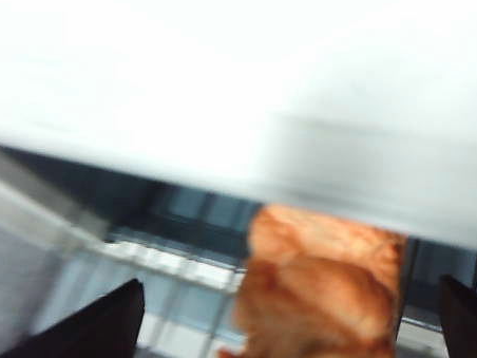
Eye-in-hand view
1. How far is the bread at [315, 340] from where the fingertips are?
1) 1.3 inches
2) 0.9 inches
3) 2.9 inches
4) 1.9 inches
1
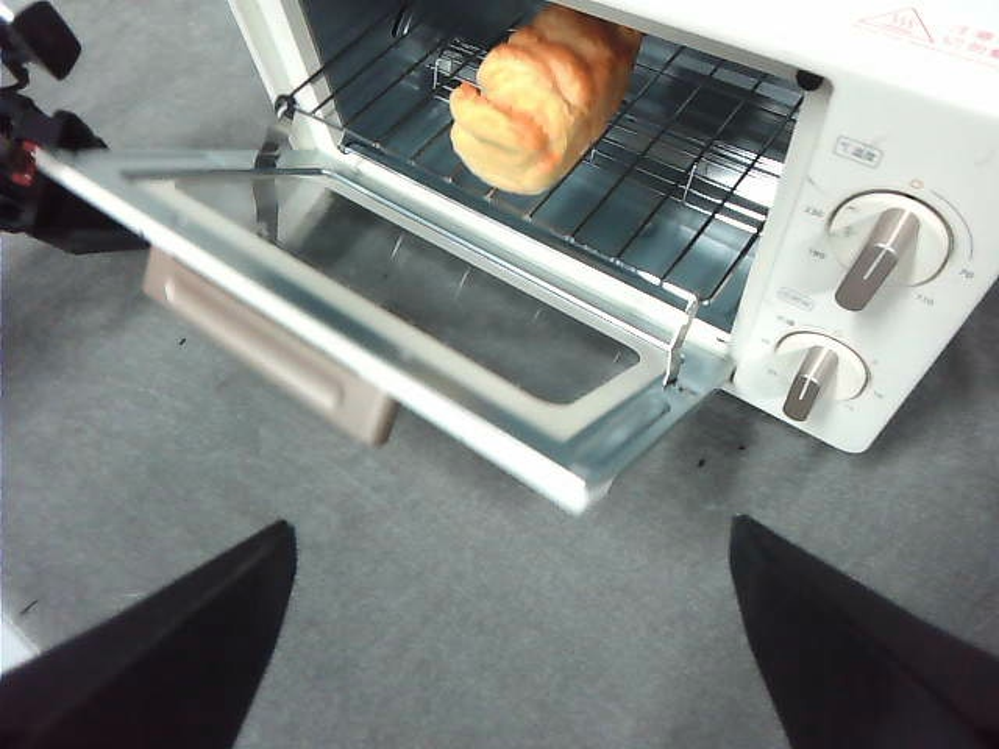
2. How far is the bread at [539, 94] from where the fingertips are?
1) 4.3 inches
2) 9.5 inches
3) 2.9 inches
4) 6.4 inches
2
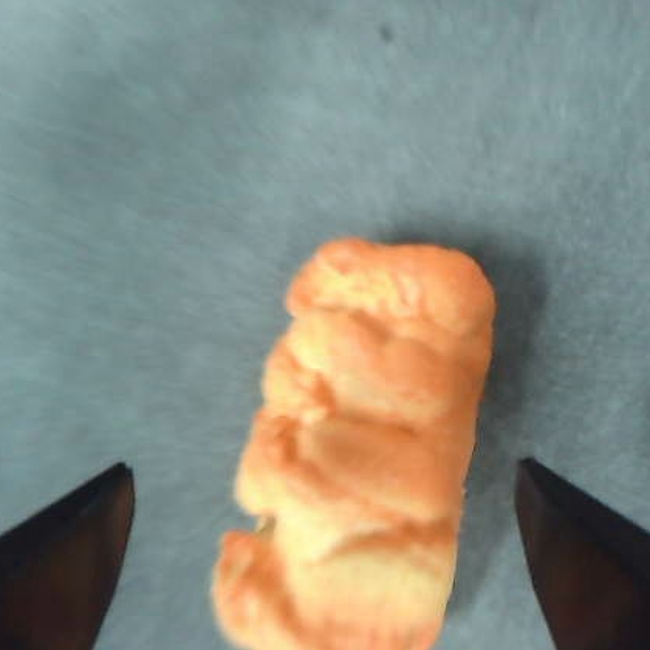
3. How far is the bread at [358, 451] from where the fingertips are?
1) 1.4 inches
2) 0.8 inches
1
